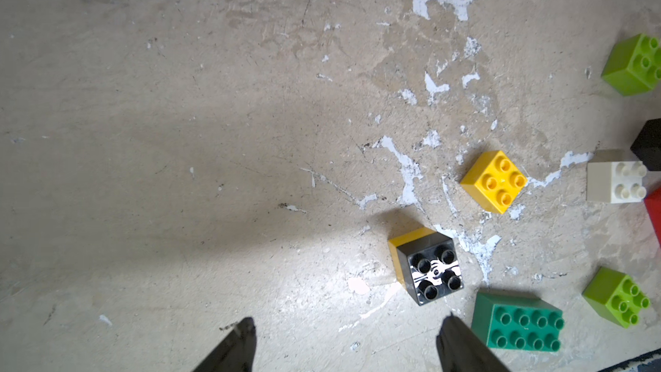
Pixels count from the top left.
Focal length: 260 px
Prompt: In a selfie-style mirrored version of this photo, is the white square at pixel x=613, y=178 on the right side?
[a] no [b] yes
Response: [a] no

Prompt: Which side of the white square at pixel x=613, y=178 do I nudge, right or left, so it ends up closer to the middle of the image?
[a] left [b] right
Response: [b] right

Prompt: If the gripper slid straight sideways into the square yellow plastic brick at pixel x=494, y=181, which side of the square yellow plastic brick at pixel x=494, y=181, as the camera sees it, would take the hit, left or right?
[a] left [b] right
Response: [a] left

